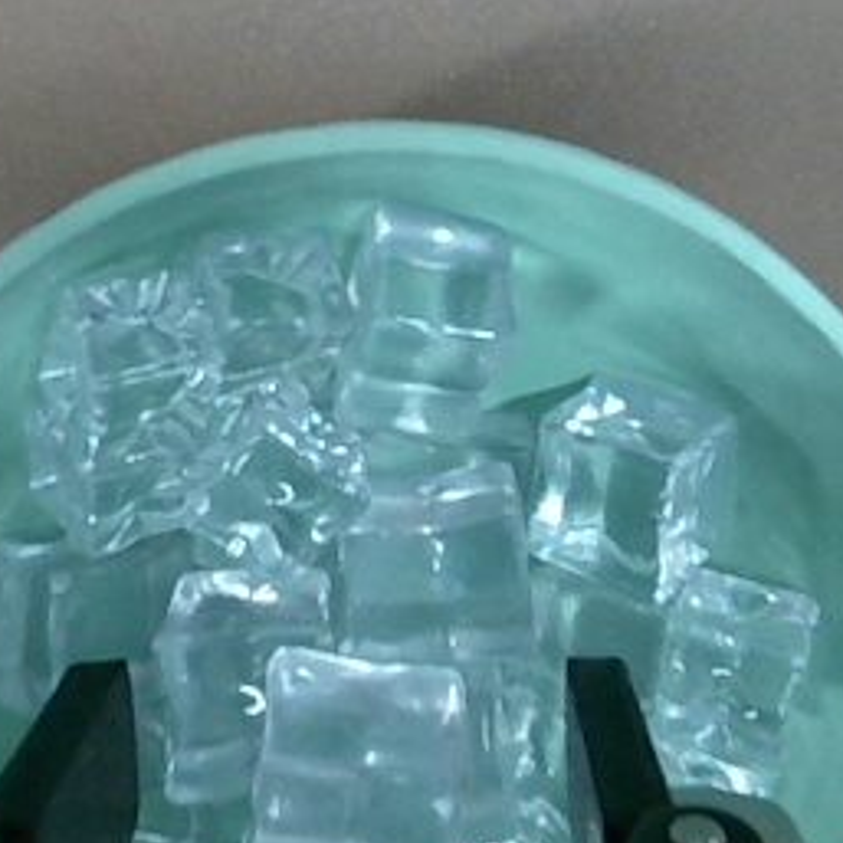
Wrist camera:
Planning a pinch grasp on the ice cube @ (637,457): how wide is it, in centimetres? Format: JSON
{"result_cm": 2.7}
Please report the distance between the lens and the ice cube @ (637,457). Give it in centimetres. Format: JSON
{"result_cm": 18.1}
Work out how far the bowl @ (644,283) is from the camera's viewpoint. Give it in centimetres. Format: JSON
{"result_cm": 16.9}
